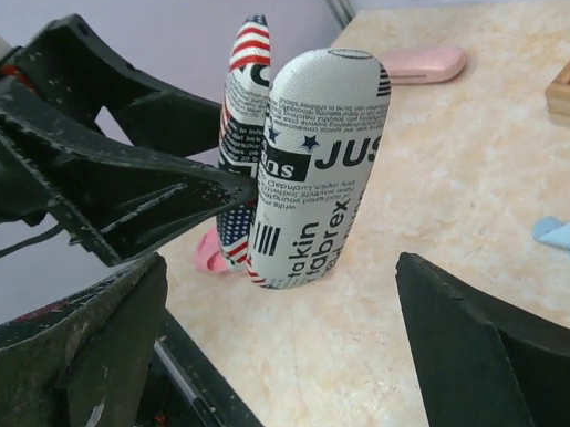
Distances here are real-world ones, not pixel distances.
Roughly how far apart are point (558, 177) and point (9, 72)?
0.491 m

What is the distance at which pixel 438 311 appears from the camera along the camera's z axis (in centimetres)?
10.9

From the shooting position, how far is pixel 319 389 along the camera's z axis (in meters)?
0.471

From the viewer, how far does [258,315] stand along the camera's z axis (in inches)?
22.74

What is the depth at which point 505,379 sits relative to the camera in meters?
0.077

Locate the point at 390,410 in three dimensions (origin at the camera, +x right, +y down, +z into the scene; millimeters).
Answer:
(101, 190, 417)

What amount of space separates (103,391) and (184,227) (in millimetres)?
134

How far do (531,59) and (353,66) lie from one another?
0.506m

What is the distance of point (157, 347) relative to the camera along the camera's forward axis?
653 millimetres

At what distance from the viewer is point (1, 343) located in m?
0.075

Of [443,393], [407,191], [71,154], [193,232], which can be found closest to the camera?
[443,393]

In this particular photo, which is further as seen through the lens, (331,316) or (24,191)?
(331,316)

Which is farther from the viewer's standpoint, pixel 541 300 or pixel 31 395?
pixel 541 300

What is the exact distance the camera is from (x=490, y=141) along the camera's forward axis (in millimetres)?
528

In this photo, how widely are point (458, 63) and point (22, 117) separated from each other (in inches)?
23.18

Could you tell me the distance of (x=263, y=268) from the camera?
249mm

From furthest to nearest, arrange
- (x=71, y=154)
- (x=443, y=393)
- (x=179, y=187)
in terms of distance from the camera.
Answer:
(x=179, y=187), (x=71, y=154), (x=443, y=393)

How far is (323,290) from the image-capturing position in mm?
542

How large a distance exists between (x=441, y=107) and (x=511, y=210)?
210 mm

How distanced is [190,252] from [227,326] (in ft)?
0.616

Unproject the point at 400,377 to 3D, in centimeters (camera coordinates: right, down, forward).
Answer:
(11.4, 16.2, 42.9)

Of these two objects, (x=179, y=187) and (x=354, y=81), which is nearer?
(x=354, y=81)

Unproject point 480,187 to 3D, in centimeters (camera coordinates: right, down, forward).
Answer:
(22.9, -3.0, 50.0)
